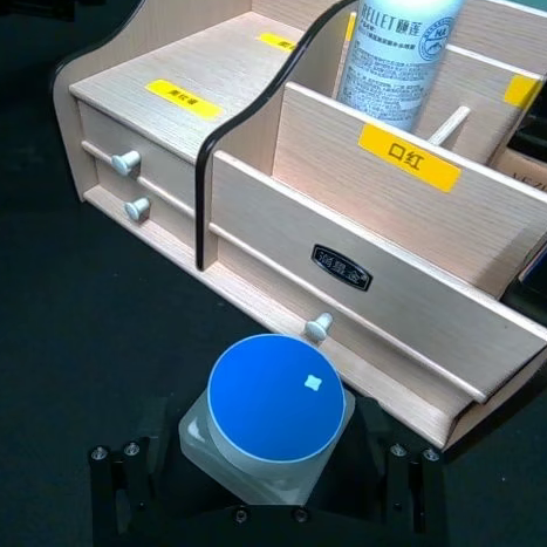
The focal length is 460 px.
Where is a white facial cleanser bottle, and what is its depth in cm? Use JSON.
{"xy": [404, 22], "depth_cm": 19.5}
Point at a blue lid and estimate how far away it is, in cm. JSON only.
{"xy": [278, 405], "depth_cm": 17.7}
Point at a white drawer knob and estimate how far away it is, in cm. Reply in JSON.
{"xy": [123, 163], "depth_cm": 25.6}
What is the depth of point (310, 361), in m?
0.189
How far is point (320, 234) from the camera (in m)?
0.204
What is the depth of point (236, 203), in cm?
22.9
